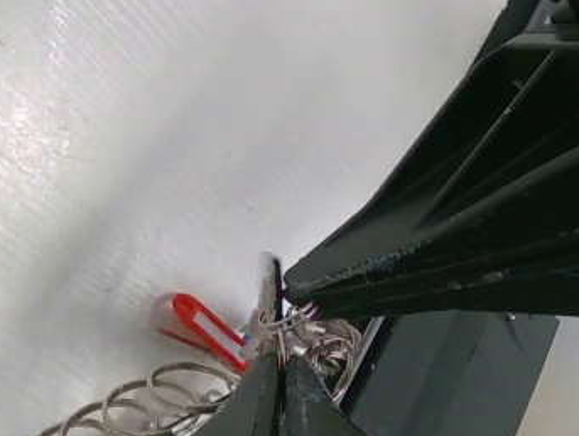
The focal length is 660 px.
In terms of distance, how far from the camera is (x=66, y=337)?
25.5cm

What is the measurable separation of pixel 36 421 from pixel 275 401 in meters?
0.165

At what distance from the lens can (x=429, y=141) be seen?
0.167 m

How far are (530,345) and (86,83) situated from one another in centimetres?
31.9

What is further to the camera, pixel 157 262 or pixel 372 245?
pixel 157 262

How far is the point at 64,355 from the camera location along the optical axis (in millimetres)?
253

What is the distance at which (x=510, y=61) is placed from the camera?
0.536 feet

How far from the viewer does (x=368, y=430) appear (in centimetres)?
34.1

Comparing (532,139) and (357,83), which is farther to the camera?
(357,83)

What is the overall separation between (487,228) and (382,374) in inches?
9.32

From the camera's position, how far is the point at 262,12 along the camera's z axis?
1.076ft

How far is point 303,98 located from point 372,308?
0.203 m

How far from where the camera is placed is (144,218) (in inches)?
11.03

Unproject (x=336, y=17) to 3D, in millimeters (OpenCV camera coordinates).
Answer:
(24, -103, 356)

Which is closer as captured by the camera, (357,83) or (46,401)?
(46,401)

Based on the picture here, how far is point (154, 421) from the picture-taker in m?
0.272

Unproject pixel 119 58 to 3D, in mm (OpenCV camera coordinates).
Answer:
(-70, -65, 282)

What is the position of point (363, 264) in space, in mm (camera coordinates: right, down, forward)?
(16, 10, 147)

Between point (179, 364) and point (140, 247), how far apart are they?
0.053 meters

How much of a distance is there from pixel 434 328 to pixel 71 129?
22.6cm

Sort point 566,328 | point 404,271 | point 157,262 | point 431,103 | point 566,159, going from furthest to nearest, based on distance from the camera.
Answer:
point 566,328
point 431,103
point 157,262
point 404,271
point 566,159

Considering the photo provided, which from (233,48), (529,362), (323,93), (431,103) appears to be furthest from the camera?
(529,362)

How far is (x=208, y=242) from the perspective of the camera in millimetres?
298
